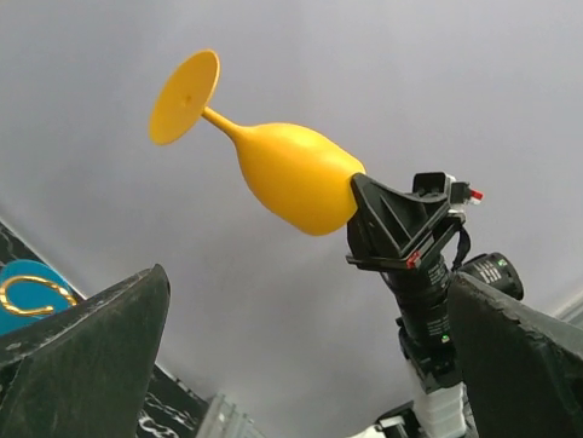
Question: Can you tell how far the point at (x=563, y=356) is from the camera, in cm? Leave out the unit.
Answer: 8.0

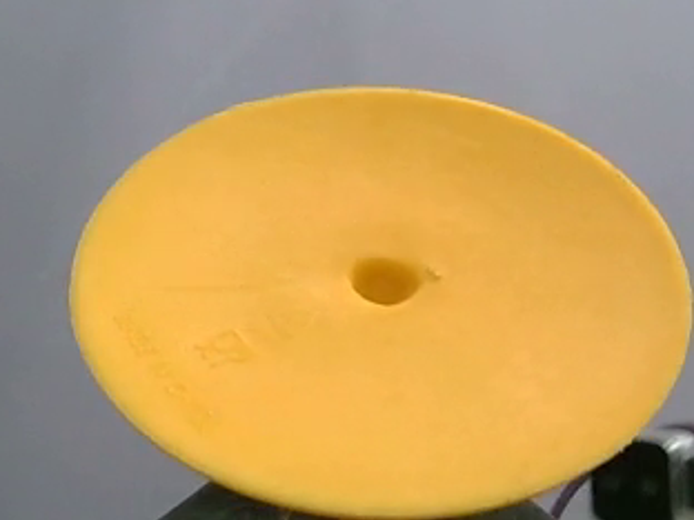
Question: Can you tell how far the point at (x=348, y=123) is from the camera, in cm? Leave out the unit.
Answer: 12.6

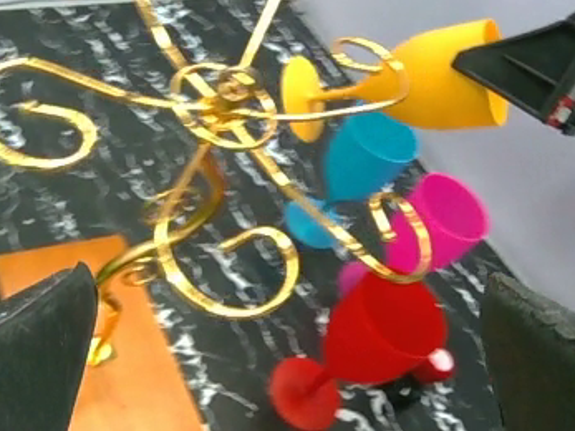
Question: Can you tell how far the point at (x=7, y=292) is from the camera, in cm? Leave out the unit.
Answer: 53.5

